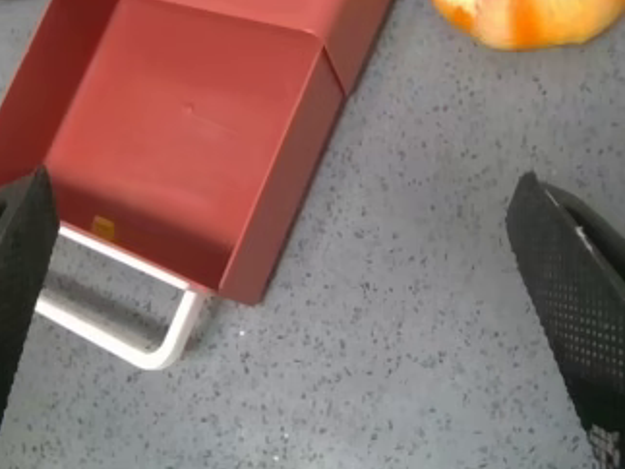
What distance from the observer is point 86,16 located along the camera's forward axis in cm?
41.8

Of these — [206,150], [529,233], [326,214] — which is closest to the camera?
[529,233]

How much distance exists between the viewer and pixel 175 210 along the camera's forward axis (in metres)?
0.40

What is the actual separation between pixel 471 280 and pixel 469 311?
0.02 m

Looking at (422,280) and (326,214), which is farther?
(326,214)

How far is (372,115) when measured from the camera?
1.259 ft

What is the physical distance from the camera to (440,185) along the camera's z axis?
1.190ft

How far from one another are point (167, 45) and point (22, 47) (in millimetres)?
139

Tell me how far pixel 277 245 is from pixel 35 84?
0.20 metres

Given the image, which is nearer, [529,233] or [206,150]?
[529,233]

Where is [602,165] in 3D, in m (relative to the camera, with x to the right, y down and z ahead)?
(0.149, -0.036, 0.345)

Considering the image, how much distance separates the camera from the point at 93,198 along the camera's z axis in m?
0.41

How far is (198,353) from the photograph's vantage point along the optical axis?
37.2 centimetres

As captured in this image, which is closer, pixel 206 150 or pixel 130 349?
pixel 130 349

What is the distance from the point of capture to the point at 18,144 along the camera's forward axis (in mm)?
400

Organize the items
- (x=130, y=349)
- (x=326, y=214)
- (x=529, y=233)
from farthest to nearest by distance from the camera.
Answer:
(x=326, y=214), (x=130, y=349), (x=529, y=233)

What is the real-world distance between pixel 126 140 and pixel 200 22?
95 millimetres

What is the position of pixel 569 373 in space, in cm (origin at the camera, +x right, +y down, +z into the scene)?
(4.2, 2.3, 11.0)

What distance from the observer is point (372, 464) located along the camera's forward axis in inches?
13.15

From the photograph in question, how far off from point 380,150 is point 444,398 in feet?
0.47

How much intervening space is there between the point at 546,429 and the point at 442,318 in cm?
7.1

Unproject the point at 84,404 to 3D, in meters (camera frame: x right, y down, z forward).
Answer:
(-0.144, 0.107, 0.382)

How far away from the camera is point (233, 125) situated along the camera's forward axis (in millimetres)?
399
